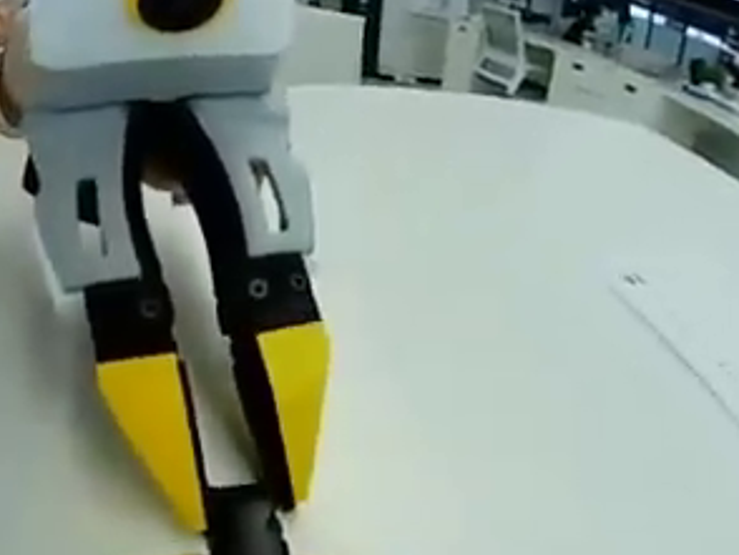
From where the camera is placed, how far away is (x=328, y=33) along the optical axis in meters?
1.931

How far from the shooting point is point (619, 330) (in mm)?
261

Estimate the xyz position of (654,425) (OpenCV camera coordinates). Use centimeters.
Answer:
(12.8, 5.9, 20.2)

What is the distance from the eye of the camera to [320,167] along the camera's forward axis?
384 millimetres

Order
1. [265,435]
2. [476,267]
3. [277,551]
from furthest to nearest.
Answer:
[476,267], [265,435], [277,551]

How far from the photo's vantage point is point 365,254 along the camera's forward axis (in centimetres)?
28.0

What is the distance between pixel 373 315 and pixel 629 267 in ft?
0.667

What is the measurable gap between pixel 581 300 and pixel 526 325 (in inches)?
2.20

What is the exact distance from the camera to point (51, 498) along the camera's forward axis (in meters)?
0.126

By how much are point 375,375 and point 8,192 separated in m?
0.279

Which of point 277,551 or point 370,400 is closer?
point 277,551

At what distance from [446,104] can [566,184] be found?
260mm

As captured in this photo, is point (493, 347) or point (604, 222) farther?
point (604, 222)

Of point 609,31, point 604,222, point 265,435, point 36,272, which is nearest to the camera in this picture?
point 265,435

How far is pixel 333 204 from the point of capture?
32.9 cm

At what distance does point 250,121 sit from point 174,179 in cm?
3.6

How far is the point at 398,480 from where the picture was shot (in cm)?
16.0

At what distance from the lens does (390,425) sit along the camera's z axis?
0.179 meters

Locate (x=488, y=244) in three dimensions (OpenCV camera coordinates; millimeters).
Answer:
(73, -20, 316)

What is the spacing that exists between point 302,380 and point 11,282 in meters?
0.168

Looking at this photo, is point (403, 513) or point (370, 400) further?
point (370, 400)

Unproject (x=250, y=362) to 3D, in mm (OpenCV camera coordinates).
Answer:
(-34, 24, 146)

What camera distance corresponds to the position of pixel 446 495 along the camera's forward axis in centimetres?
15.7
